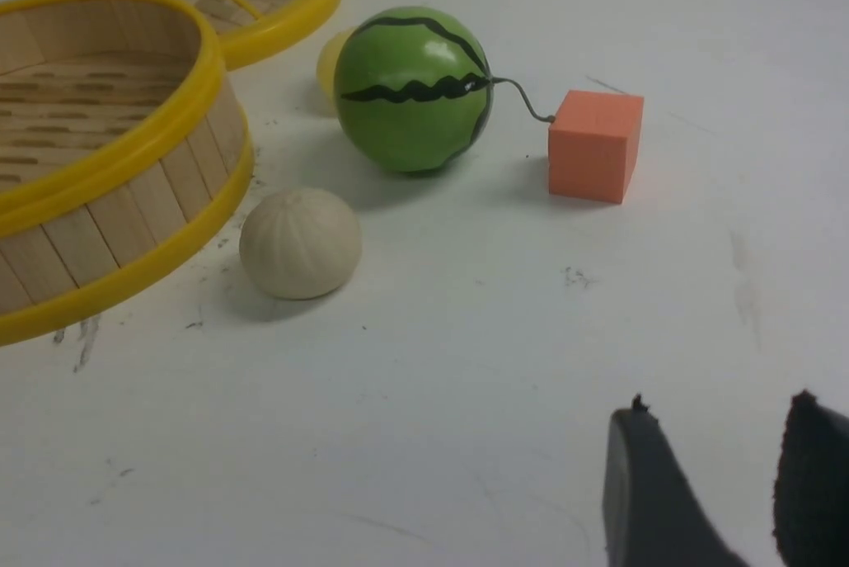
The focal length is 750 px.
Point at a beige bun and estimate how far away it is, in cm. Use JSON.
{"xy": [301, 243], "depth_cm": 29.9}
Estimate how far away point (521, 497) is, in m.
0.241
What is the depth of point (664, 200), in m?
0.332
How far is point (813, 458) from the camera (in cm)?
9.5
